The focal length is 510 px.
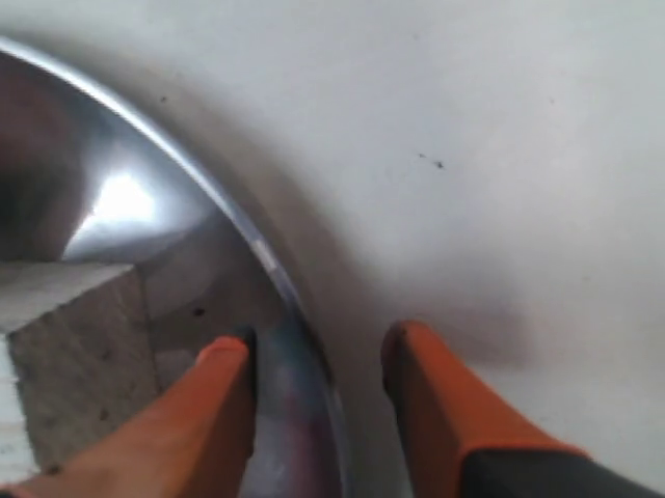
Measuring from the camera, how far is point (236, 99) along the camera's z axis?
0.139 m

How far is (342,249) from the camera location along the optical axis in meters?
0.142

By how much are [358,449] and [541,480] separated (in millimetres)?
104

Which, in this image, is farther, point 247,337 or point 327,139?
point 327,139

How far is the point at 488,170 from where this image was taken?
12.8cm

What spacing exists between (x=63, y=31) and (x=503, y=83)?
0.121m

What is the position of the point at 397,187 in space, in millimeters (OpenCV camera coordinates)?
(17, -11, 135)

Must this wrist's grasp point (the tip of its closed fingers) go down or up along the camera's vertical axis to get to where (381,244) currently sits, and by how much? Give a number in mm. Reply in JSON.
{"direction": "up", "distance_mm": 28}

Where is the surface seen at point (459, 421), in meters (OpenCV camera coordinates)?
(0.019, 0.029, 0.077)

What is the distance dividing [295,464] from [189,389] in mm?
69

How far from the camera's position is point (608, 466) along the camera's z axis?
0.458ft

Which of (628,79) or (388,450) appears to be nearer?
(628,79)

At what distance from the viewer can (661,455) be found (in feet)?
0.444

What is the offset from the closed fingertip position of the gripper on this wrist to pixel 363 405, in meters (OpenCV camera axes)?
(0.010, 0.021, 0.033)

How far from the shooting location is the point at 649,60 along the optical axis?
11.4 cm

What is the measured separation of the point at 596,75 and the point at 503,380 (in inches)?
3.18

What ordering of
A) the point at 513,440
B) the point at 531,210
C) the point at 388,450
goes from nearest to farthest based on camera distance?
the point at 513,440 < the point at 531,210 < the point at 388,450

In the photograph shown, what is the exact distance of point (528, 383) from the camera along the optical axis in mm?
139

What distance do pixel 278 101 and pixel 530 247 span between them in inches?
2.97

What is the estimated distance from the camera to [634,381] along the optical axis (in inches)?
5.22

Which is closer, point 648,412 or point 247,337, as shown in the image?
point 247,337

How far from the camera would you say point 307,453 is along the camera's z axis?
14.1 cm

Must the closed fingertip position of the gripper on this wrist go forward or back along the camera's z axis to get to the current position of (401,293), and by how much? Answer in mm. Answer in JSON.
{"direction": "forward", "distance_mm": 21}

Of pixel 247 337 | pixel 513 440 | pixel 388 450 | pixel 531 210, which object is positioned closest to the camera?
pixel 513 440

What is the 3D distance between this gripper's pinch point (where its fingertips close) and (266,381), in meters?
0.026

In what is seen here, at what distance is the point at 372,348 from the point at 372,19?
0.089 meters

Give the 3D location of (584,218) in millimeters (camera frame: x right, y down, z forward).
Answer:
(62, -2, 126)
